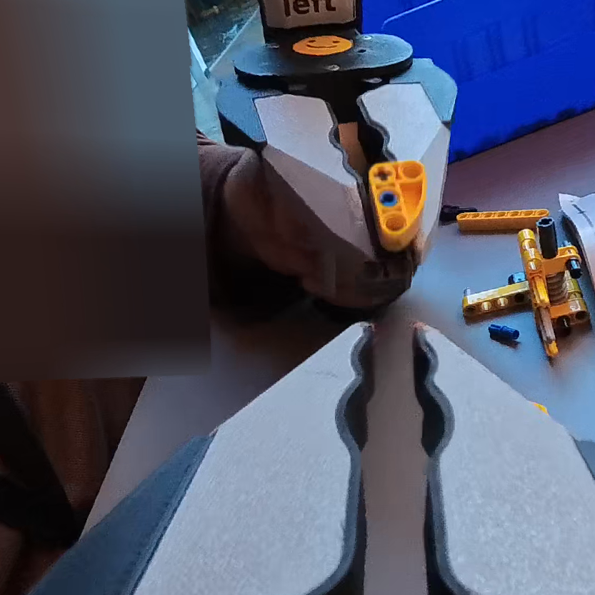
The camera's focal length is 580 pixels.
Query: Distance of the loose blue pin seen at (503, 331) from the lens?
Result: Maybe 25.1 cm.
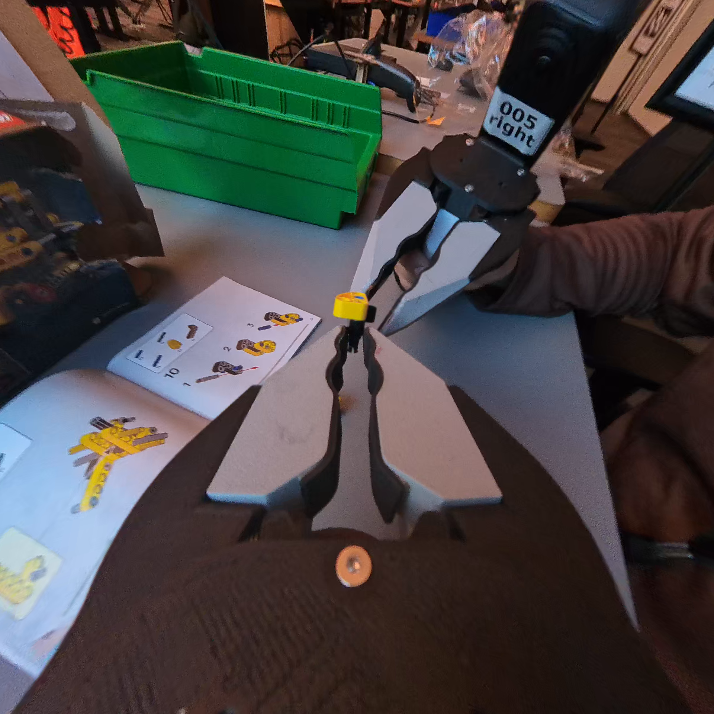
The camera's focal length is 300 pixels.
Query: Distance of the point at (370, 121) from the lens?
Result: Maybe 42.7 cm.
